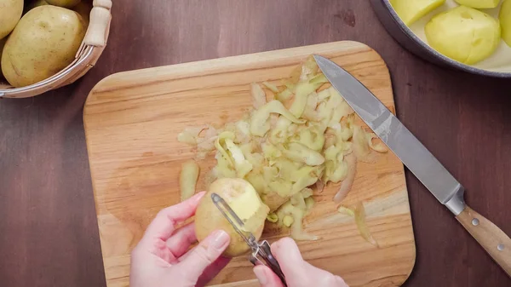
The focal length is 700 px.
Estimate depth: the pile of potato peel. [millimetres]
767 mm.
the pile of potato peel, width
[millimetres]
214 mm.
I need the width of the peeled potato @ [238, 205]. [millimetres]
73 mm.
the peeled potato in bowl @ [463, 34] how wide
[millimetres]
74 mm.
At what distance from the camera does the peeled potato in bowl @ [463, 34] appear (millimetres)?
689 mm.
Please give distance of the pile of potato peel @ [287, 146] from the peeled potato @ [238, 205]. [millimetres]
111 mm.
